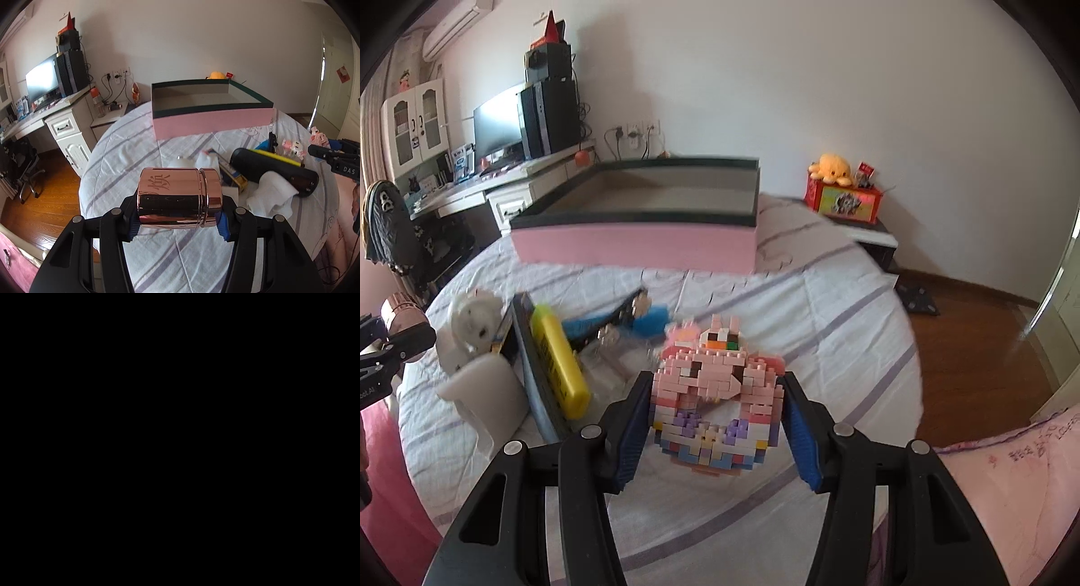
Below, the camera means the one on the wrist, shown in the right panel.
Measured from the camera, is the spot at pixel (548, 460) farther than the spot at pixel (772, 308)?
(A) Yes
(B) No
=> B
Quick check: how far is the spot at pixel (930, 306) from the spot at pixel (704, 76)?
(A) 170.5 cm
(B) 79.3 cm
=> A
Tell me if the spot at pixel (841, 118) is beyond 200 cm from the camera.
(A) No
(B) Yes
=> A
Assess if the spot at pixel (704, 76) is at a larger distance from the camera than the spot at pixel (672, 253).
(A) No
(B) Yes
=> B
